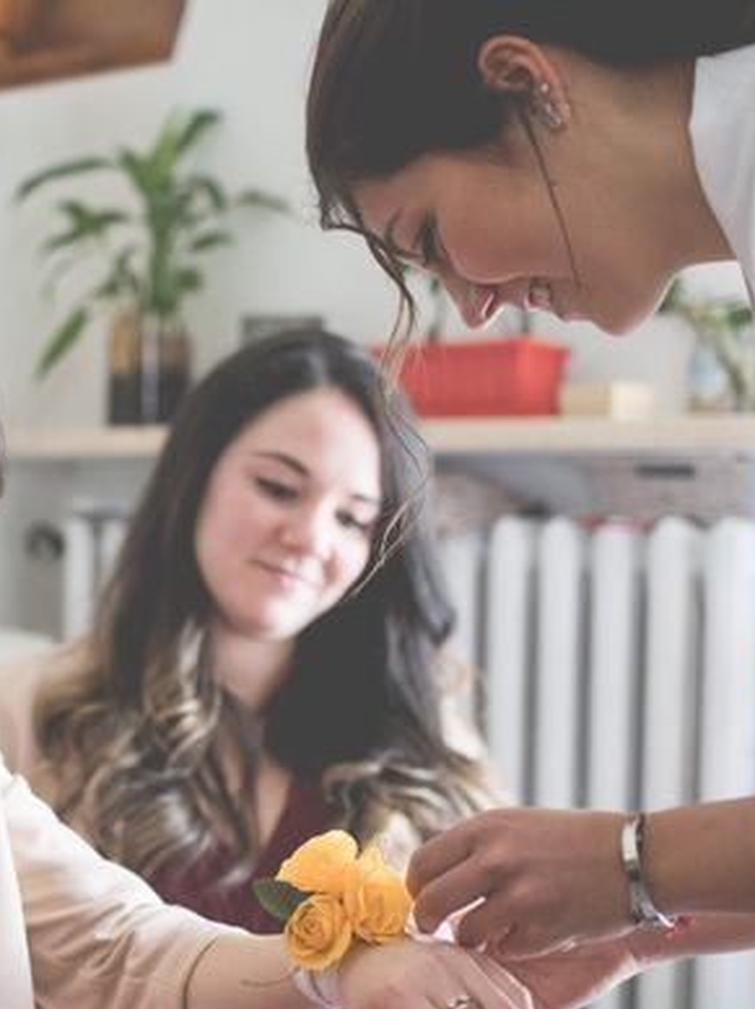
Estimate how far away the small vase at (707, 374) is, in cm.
271.5
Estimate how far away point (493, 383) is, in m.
2.818
